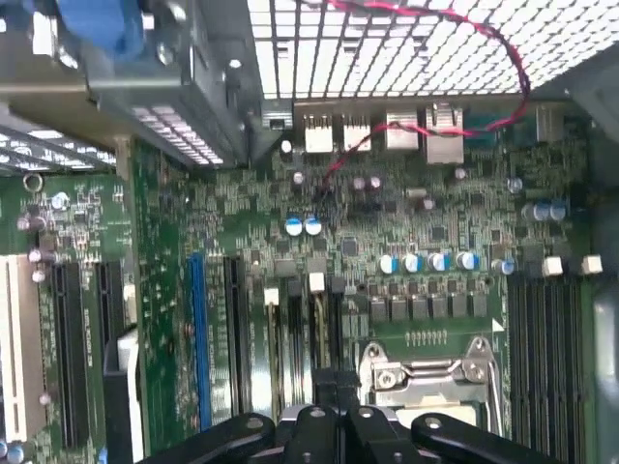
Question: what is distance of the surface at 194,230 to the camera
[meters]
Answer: 0.190m or so.

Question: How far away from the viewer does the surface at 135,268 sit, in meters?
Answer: The camera is 0.119m from the surface at 135,268.

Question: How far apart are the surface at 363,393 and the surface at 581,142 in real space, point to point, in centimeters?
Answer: ~17.4cm

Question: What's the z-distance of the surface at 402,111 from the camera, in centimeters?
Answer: I'd estimate 16.6cm.

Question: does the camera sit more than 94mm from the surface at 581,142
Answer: Yes

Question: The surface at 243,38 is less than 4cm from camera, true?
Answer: No

